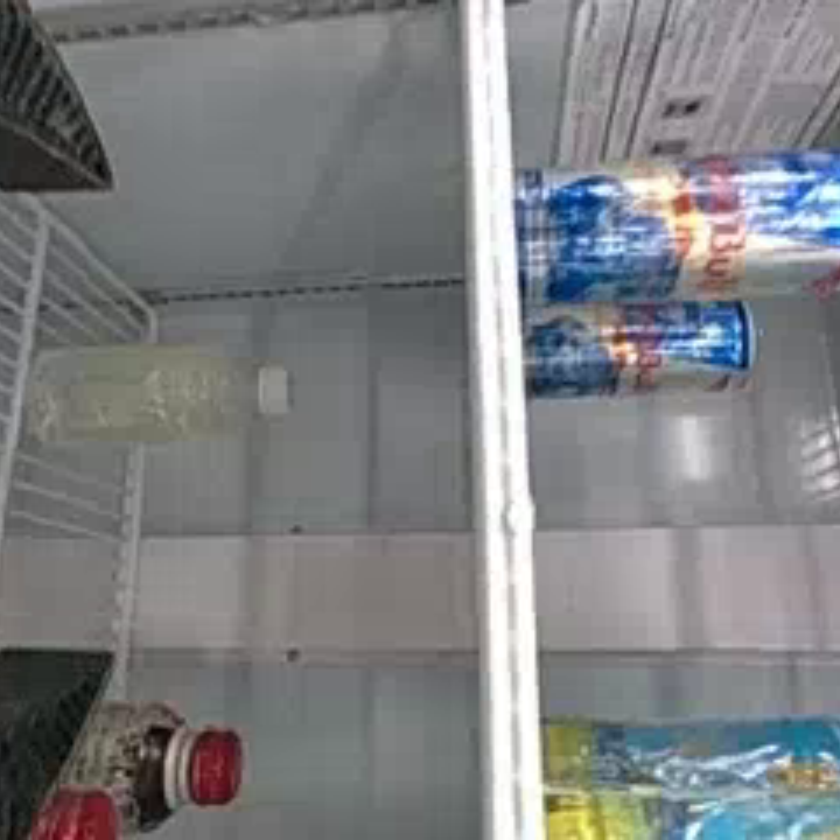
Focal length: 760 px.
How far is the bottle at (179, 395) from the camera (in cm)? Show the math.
True size ≈ 15.2 cm
Opposite edges: (29, 395), (288, 395)
Size in pixels = 288 − 29 = 259 px
Distance = focal length × true size ÷ size in pixels = 760 × 15.2 ÷ 259 = 44.6 cm
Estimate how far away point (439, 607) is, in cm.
54.2
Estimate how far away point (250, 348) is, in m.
0.634
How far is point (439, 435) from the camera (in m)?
0.600
